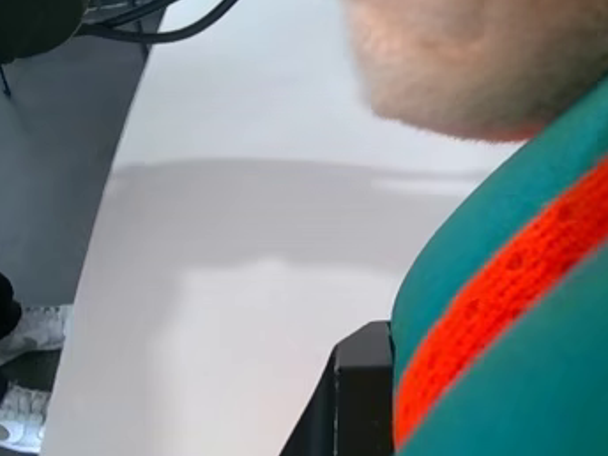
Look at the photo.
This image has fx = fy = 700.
**Question:** Please give distance of the surface at (154,444) from the surface at (324,426). Measure in centimetres. Leave out the unit.
**Answer:** 24.1

**Question:** What's the distance from my viewpoint to the surface at (389,437)? Measure in centimetres. Leave out the unit.
**Answer:** 6.8

**Question:** Which is nearer to the camera, would you say: the surface at (541,211) or the surface at (232,322)?
**Answer:** surface at (541,211)

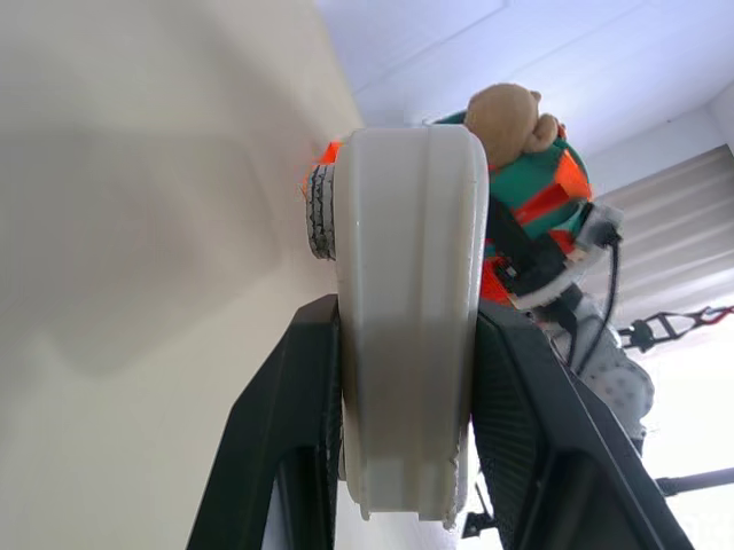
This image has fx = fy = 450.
**Question:** Please give distance of the box at (406,288) from the surface at (460,134). Measure in centimetres. Leave out the unit.
**Answer:** 2.7

**Question:** What's the distance from my viewpoint to the box at (406,288)? Measure in centimetres. Leave out the unit.
**Answer:** 7.6

**Question:** Which is nearer to the camera, would you say: the surface at (624,398) or the surface at (455,374)?
**Answer:** surface at (455,374)

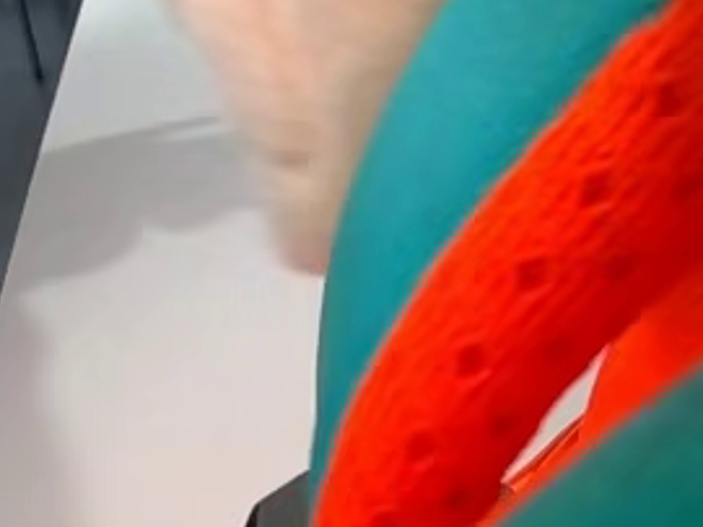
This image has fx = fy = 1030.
**Question:** Please give distance of the surface at (58,183) from the surface at (439,434). Measure in centimetres. Leave out the unit.
**Answer:** 40.8

**Question:** What's the distance from my viewpoint to the surface at (169,253)? Measure in centimetres. Leave out the unit.
**Answer:** 40.6

**Question:** Which is nearer to the camera, would you say: the surface at (439,434) or the surface at (45,208)?
**Answer:** surface at (439,434)

